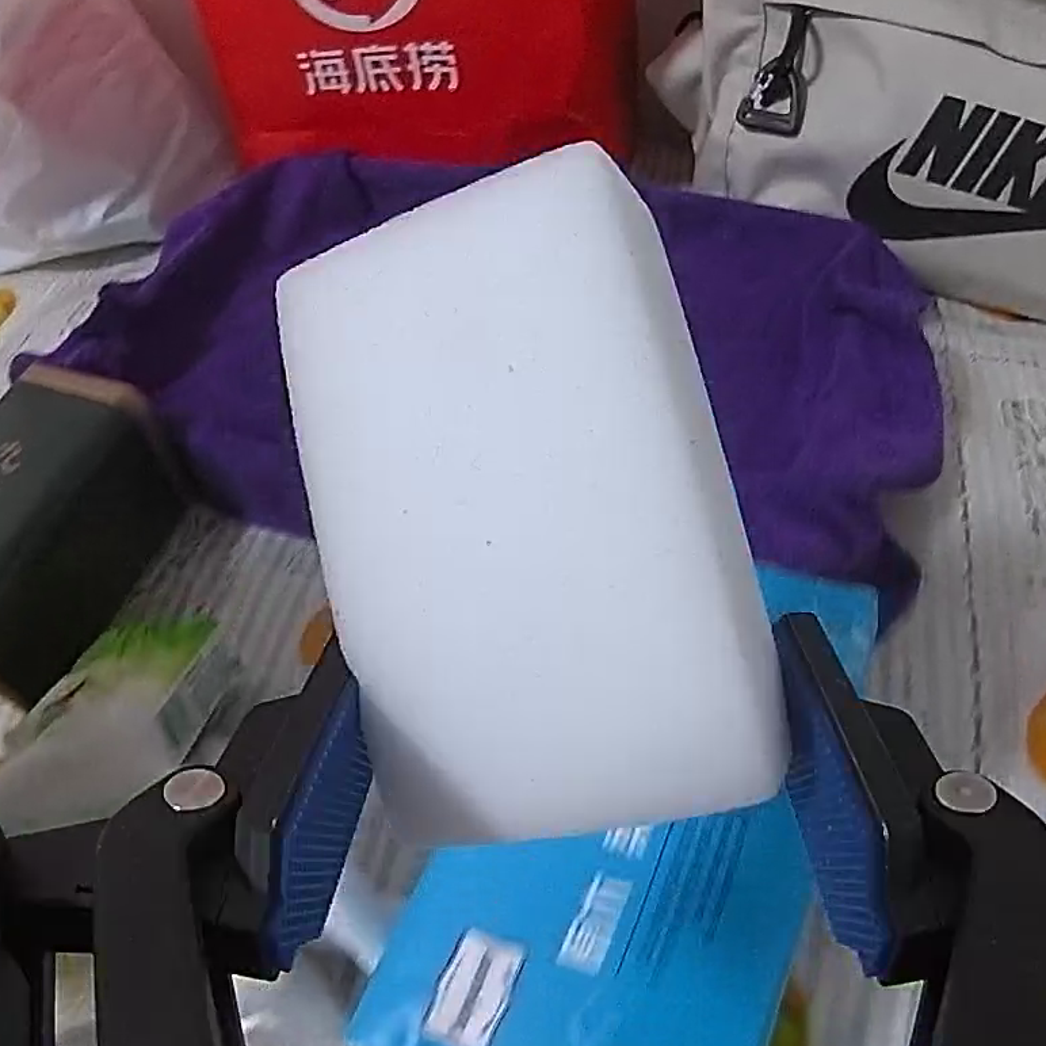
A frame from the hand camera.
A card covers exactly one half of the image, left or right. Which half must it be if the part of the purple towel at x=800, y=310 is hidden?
Right
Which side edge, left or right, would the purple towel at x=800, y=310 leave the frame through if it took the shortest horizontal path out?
Right
